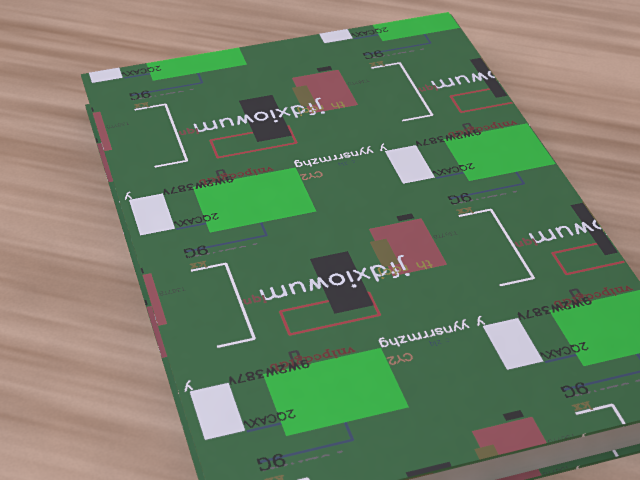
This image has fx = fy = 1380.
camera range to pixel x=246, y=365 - 34 centimetres.
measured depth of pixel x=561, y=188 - 39 centimetres.
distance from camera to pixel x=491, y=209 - 38 centimetres.
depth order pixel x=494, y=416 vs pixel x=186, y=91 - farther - Pixel x=186, y=91.
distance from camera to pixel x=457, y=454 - 31 centimetres.
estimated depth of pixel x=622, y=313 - 35 centimetres.
